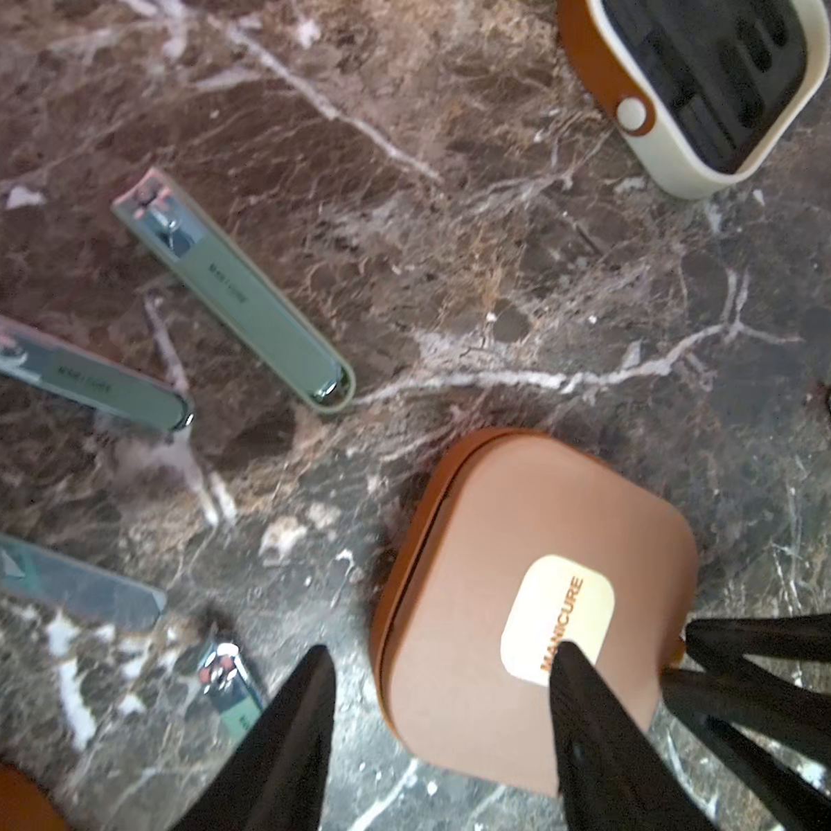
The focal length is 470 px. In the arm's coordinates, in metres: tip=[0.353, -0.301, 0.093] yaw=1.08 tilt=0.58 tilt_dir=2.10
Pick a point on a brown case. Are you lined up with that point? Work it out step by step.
Brown case: at (532, 526)
Spot straight below the gripper: (370, 556)
Error right in the image ≈ 0.049 m
Error up in the image ≈ 0.012 m
Image right, in the arm's axes = (cos(yaw), sin(yaw)) = (cos(1.08), sin(1.08)) = (0.471, 0.882)
Image up, in the arm's axes = (-sin(yaw), cos(yaw)) = (-0.882, 0.471)
Move = error right × image right + error up × image up = 0.049 × (0.471, 0.882) + 0.012 × (-0.882, 0.471) = (0.012, 0.049) m
Goal = tip + move = (0.353, -0.301) + (0.012, 0.049) = (0.365, -0.252) m
Length of the move = √(0.012² + 0.049²) = 0.050 m
Lined up (within 0.02 m)? 0.050 ≥ 0.02, so no
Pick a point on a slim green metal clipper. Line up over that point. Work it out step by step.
Slim green metal clipper: at (158, 212)
Spot straight below the gripper: (370, 556)
Error right in the image ≈ -0.064 m
Error up in the image ≈ 0.103 m
Image right, in the arm's axes = (cos(yaw), sin(yaw)) = (cos(1.08), sin(1.08)) = (0.471, 0.882)
Image up, in the arm's axes = (-sin(yaw), cos(yaw)) = (-0.882, 0.471)
Move = error right × image right + error up × image up = -0.064 × (0.471, 0.882) + 0.103 × (-0.882, 0.471) = (-0.121, -0.008) m
Goal = tip + move = (0.353, -0.301) + (-0.121, -0.008) = (0.232, -0.309) m
Length of the move = √((-0.121)² + (-0.008)²) = 0.121 m
Lined up before moving (within 0.02 m)? 0.121 ≥ 0.02, so no
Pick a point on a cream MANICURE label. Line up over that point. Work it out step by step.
Cream MANICURE label: at (564, 595)
Spot straight below the gripper: (370, 556)
Error right in the image ≈ 0.062 m
Error up in the image ≈ -0.011 m
Image right, in the arm's axes = (cos(yaw), sin(yaw)) = (cos(1.08), sin(1.08)) = (0.471, 0.882)
Image up, in the arm's axes = (-sin(yaw), cos(yaw)) = (-0.882, 0.471)
Move = error right × image right + error up × image up = 0.062 × (0.471, 0.882) + (-0.011) × (-0.882, 0.471) = (0.039, 0.050) m
Goal = tip + move = (0.353, -0.301) + (0.039, 0.050) = (0.392, -0.251) m
Length of the move = √(0.039² + 0.050²) = 0.063 m
Lined up before moving (within 0.02 m)? 0.063 ≥ 0.02, so no
